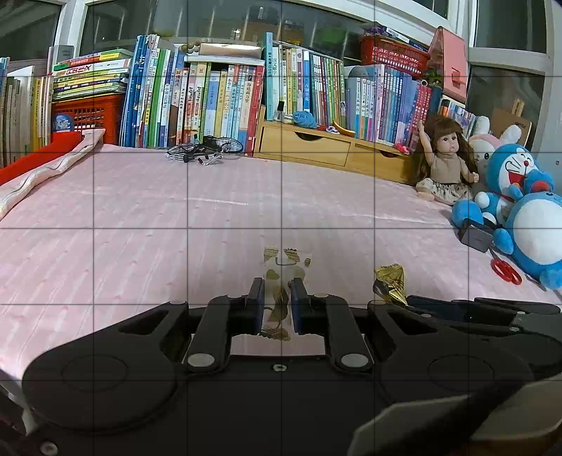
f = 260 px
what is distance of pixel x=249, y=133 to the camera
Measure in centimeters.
Approximately 63.8 cm.
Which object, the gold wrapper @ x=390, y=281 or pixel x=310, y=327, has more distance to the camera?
the gold wrapper @ x=390, y=281
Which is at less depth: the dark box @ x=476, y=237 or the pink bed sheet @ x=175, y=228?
It looks like the pink bed sheet is nearer.
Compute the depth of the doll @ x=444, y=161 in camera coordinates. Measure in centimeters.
59.0 cm from the camera.
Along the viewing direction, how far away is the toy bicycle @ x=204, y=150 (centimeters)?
I'd estimate 56.8 cm.
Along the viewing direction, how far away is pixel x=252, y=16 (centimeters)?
Maybe 70.3 cm.
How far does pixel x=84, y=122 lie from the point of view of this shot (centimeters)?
50.8 cm or so.
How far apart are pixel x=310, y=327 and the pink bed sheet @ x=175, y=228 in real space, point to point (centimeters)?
It comes to 24.5 cm.
